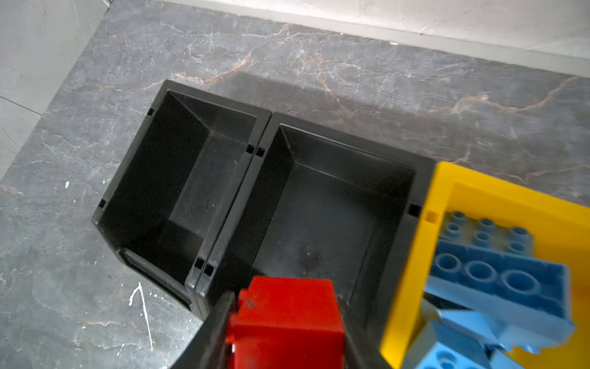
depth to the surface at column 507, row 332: 12.4 cm
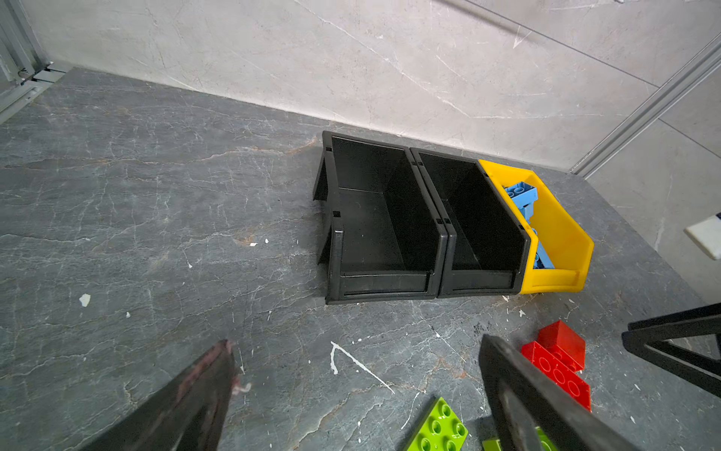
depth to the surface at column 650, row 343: 22.9 cm
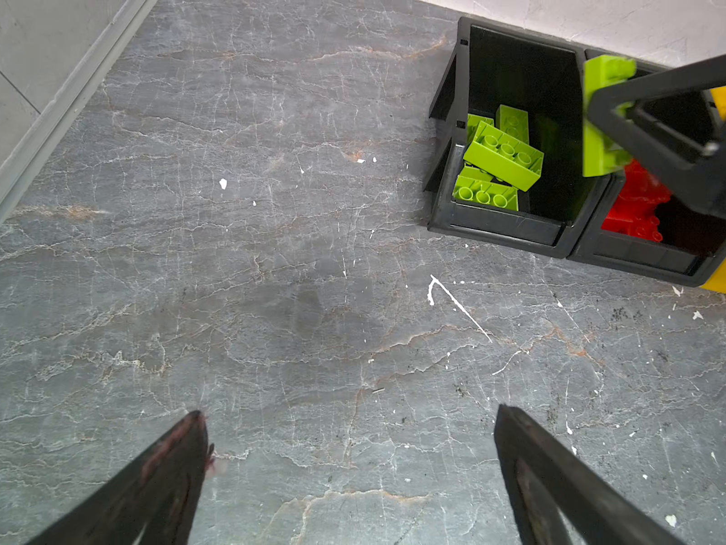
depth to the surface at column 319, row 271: 25.5 cm
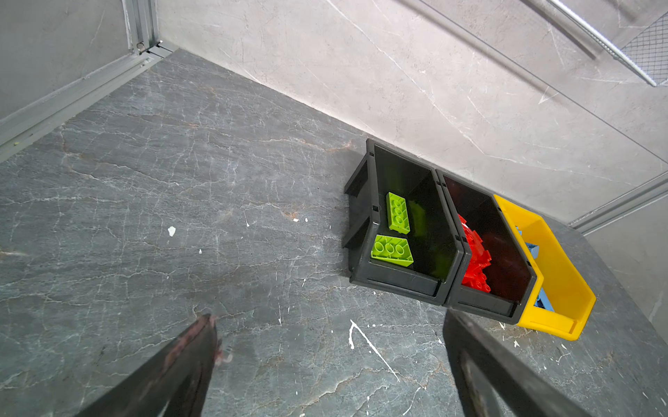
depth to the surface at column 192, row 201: 25.8 cm
